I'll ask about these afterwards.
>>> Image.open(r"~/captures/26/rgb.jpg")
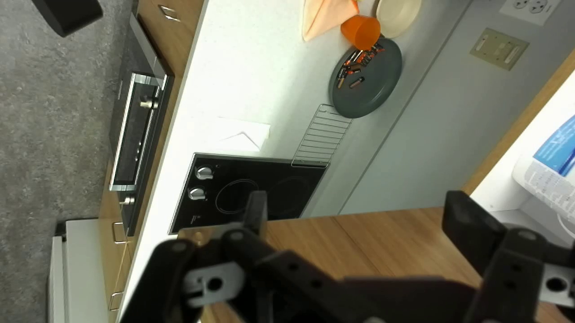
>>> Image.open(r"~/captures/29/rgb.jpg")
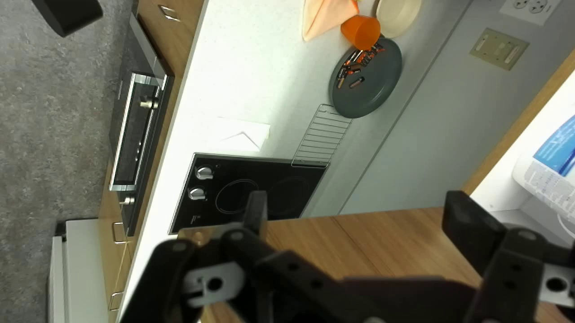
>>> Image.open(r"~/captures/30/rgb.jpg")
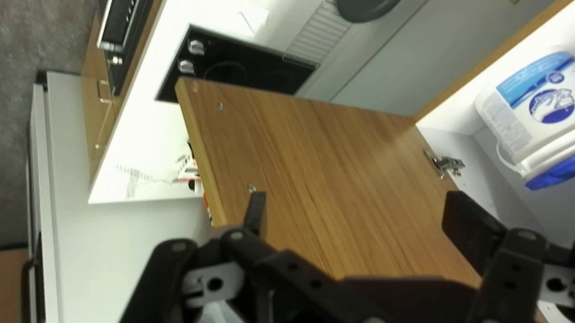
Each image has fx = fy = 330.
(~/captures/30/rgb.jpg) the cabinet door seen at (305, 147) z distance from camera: 37 centimeters
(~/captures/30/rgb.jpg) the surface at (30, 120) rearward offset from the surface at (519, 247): 156 centimeters
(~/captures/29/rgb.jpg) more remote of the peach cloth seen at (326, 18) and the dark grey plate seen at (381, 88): The dark grey plate
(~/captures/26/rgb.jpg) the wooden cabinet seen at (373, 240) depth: 37 centimeters
